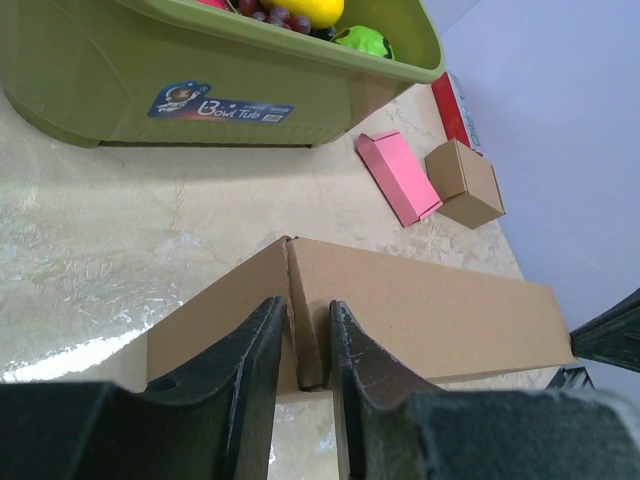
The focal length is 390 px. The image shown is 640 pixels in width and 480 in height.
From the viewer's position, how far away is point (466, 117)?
738 mm

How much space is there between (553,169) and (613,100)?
138 mm

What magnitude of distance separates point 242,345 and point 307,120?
0.31 metres

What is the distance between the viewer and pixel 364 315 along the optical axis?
0.16 m

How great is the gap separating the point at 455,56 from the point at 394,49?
1.545 feet

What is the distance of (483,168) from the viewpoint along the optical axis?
639mm

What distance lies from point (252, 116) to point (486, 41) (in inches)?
26.02

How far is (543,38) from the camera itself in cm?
70.3

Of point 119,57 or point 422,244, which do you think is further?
point 422,244

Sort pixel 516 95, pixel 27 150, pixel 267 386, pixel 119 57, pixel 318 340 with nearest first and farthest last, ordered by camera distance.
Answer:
1. pixel 267 386
2. pixel 318 340
3. pixel 119 57
4. pixel 27 150
5. pixel 516 95

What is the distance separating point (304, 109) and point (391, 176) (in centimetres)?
20.9

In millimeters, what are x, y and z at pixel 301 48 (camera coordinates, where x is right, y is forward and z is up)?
(-16, 244, 123)

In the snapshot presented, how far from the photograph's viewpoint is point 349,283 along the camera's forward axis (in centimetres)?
16.3

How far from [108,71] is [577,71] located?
0.75 meters

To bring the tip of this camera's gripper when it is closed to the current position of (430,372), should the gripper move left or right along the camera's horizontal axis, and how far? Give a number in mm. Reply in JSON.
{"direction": "right", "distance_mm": 54}

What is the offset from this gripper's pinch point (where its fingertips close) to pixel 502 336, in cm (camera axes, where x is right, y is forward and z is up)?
(11.2, 8.1, -3.1)

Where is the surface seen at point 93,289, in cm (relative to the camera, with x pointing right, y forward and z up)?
(-16.1, 26.8, -3.2)

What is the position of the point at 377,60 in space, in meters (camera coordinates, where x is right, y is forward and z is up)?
(0.039, 0.296, 0.140)

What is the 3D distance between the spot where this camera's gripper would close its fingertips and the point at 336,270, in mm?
22

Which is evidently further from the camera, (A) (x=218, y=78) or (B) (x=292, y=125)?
(B) (x=292, y=125)

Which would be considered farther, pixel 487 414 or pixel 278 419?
pixel 278 419

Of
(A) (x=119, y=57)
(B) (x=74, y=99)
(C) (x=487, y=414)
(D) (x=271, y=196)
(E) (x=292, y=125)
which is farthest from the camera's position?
(D) (x=271, y=196)

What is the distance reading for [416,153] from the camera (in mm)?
643

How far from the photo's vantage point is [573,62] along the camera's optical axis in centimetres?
67.6

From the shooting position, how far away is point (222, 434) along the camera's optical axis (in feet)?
0.21

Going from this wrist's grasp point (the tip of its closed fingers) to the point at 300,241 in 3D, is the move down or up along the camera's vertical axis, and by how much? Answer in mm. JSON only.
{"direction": "up", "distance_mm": 25}

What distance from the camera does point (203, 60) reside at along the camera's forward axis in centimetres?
23.3
